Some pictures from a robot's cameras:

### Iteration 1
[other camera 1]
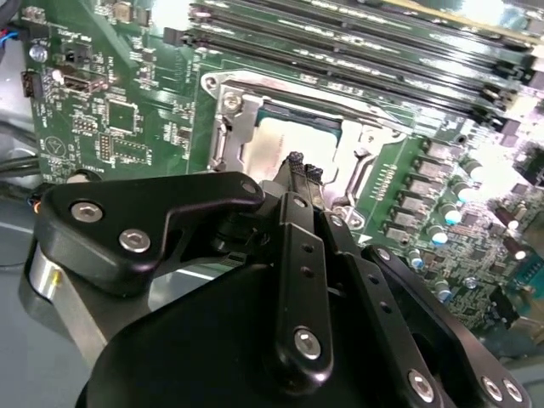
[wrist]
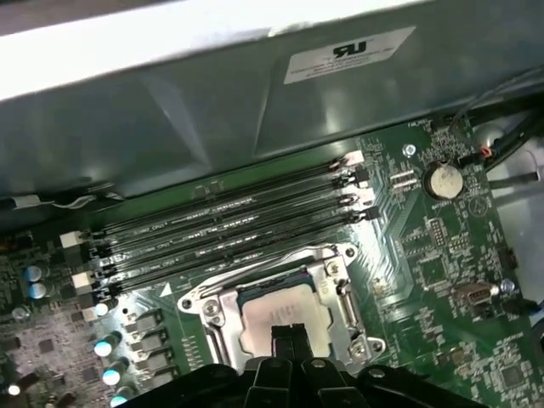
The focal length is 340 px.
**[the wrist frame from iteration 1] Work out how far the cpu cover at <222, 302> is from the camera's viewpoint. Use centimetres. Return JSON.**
{"estimate_cm": 17.8}


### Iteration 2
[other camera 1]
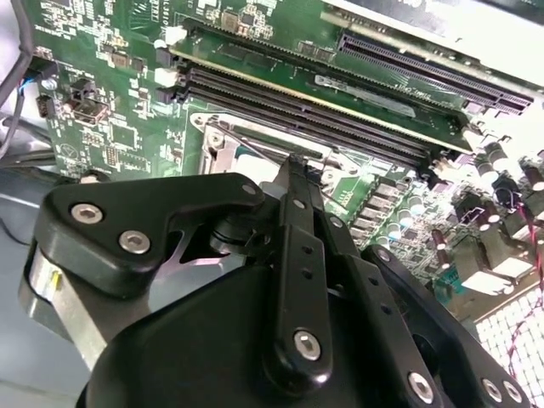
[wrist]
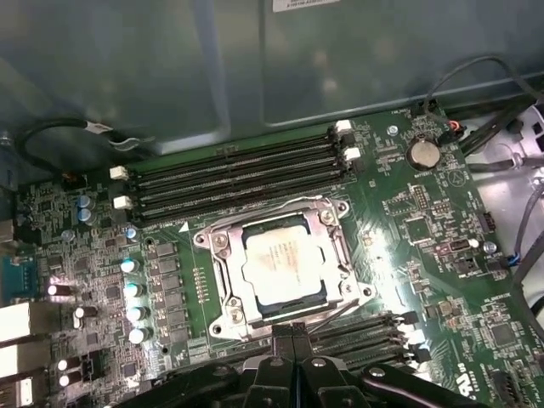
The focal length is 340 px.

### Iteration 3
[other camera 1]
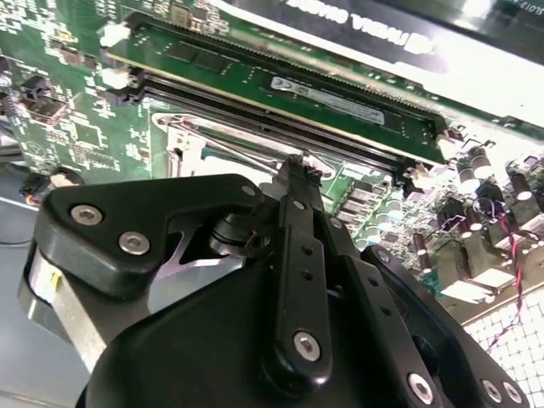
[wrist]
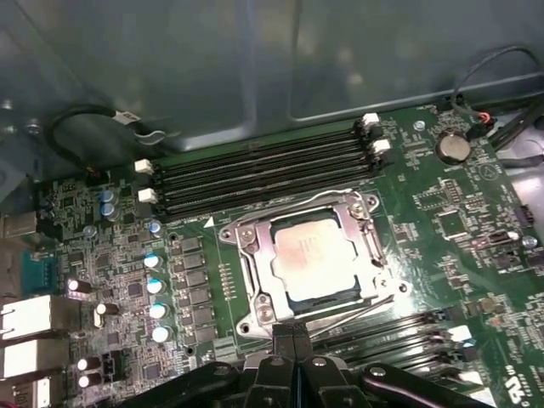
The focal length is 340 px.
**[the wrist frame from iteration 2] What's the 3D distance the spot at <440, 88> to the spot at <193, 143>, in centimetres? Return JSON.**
{"estimate_cm": 17.7}

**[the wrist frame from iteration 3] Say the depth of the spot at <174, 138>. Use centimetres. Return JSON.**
{"estimate_cm": 21.8}

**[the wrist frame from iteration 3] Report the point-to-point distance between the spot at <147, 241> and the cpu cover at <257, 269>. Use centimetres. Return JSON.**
{"estimate_cm": 6.9}

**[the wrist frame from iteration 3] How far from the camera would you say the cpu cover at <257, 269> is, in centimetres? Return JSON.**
{"estimate_cm": 19.6}

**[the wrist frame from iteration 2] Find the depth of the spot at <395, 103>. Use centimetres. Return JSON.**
{"estimate_cm": 24.0}

